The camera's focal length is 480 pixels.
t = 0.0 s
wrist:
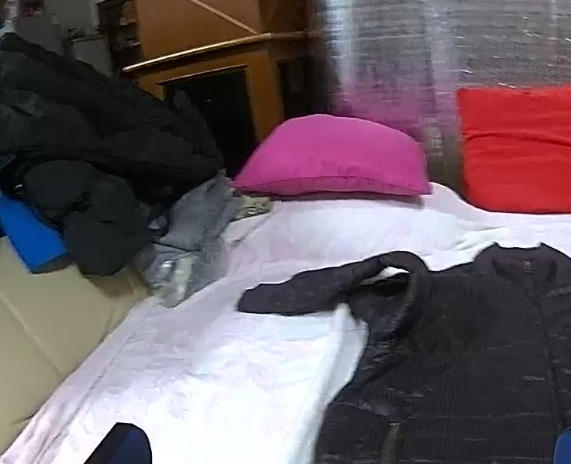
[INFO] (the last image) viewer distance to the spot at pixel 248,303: 76.8 cm
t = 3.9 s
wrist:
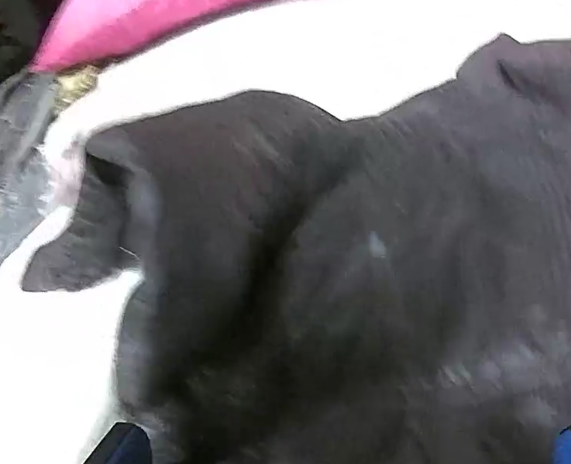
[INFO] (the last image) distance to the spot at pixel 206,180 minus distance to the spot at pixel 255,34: -28.8 cm
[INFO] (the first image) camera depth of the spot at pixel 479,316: 60.2 cm
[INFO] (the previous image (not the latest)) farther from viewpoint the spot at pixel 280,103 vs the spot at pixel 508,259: the spot at pixel 280,103
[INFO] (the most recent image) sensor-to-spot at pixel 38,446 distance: 23.2 cm
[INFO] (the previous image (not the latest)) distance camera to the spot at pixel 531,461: 33.7 cm
